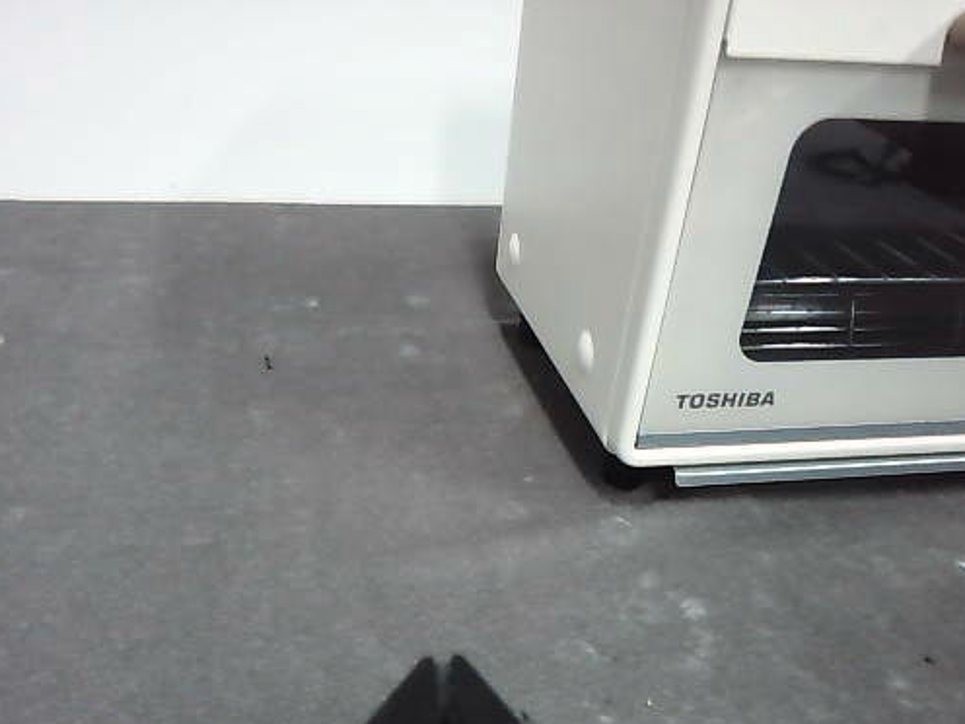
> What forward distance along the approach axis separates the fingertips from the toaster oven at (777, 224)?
20.9 cm.
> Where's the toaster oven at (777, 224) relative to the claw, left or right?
Right.
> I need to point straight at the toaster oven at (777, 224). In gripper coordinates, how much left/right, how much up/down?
Right: 11.3 cm; up: 4.3 cm.
